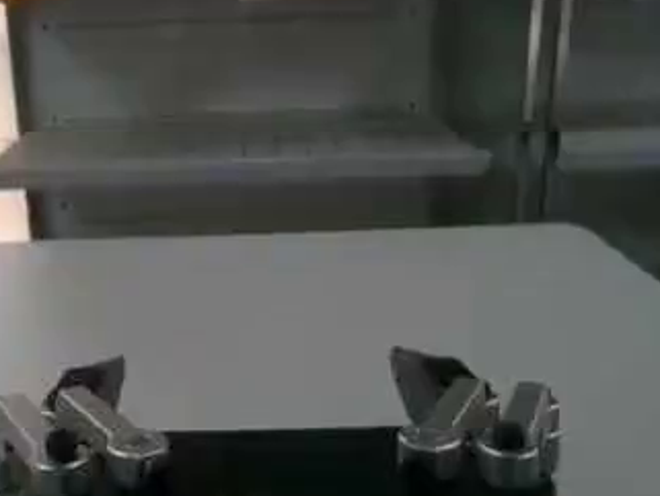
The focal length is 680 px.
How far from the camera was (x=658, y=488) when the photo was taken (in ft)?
1.085

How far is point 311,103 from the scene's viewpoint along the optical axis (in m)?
1.506

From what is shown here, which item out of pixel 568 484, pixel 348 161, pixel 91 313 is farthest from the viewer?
pixel 348 161

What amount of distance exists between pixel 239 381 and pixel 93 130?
1.113m

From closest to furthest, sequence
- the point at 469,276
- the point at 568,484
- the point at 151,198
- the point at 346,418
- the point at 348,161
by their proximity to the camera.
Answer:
1. the point at 568,484
2. the point at 346,418
3. the point at 469,276
4. the point at 348,161
5. the point at 151,198

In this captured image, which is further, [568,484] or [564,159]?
[564,159]

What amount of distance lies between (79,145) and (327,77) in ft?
1.819

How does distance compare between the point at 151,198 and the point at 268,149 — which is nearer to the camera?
the point at 268,149

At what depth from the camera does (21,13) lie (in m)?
1.376

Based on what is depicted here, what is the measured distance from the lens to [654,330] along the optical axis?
1.552 ft

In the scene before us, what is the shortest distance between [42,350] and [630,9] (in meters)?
1.459

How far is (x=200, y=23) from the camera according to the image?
142.0cm

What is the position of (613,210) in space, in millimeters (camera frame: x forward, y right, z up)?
(1595, 622, 84)

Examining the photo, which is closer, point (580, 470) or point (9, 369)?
point (580, 470)

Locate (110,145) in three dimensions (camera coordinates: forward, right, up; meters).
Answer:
(1.266, -0.426, 0.198)

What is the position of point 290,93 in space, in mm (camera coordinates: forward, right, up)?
(1493, -91, 340)

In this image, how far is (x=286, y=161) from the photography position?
3.811ft

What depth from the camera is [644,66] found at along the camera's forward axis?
1.545 metres

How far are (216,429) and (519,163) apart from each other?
0.857m

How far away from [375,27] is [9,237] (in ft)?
3.617

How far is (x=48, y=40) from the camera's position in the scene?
55.18 inches

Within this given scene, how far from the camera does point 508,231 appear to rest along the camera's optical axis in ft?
2.133

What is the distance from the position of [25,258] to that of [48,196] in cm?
99.0
